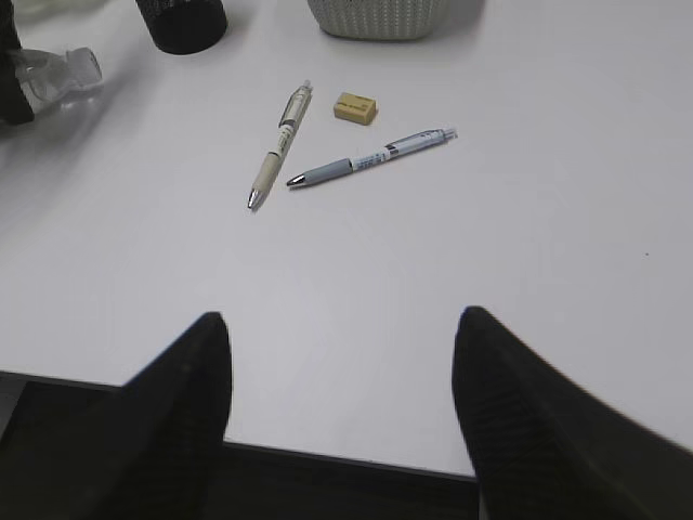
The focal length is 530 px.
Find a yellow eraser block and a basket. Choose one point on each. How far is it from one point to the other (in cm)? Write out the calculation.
Yellow eraser block: at (357, 108), depth ≈ 44.8 cm
Basket: at (350, 18), depth ≈ 49.0 cm
Gap in the image plane ≈ 9.3 cm
Depth gap = 49.0 − 44.8 = 4.2 cm
Distance = √(gap in the image plane² + depth gap²) = √(9.3² + 4.2²) = 10.2 cm
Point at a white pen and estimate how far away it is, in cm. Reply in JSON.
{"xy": [299, 100], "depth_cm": 46.6}
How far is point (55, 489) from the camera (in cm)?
6.1
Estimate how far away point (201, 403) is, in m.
0.099
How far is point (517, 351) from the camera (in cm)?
9.7
